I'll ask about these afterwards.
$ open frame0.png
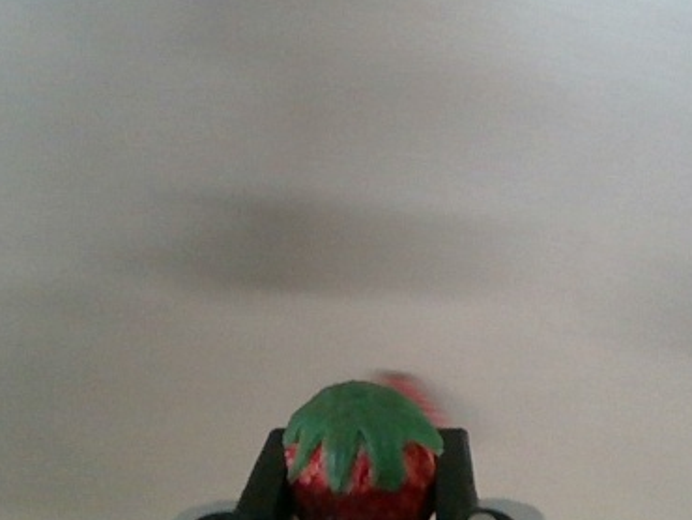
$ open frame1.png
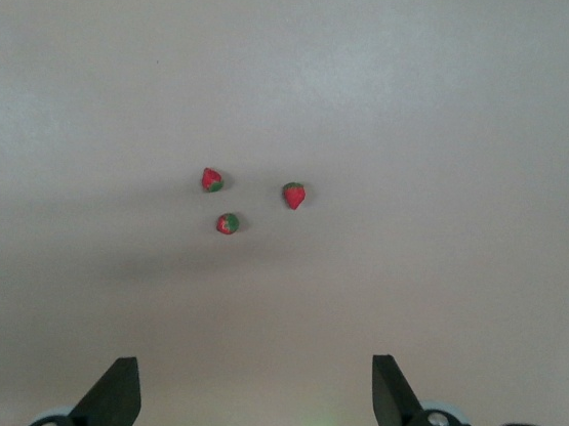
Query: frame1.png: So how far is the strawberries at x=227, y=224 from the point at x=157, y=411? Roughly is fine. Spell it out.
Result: fifteen inches
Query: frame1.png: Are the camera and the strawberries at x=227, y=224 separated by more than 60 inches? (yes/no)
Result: no
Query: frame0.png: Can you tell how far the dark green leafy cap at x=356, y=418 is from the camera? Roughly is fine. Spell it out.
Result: six inches
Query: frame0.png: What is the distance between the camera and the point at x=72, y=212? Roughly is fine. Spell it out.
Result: eleven inches
